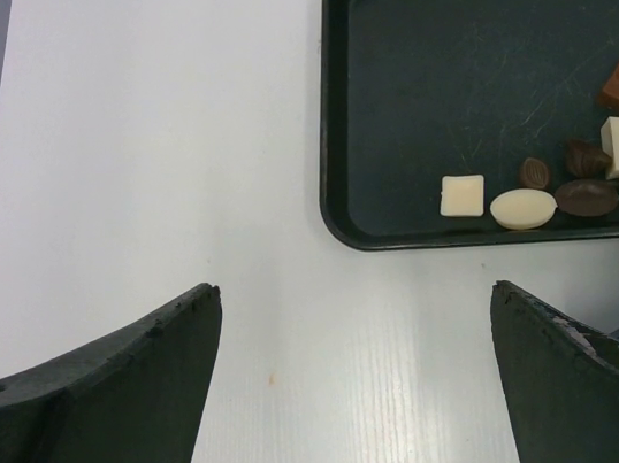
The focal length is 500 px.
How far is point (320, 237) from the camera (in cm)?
36.4
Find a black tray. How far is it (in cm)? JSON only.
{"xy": [476, 41], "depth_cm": 36.8}
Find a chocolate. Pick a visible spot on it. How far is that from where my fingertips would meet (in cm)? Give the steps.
Where the fingertips would meet: at (354, 292), depth ≈ 14.9 cm
Chocolate: at (588, 199), depth ≈ 30.6 cm
Ahead = object depth − fingertip depth = 30.6 − 14.9 = 15.7 cm
Right of the fingertips ≈ 14.3 cm
Down from the fingertips ≈ -3.8 cm
Total distance = √(ahead² + right² + down²) = √(15.7² + 14.3² + (-3.8)²) = 21.6 cm
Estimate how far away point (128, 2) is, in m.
0.465
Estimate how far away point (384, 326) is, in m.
0.337
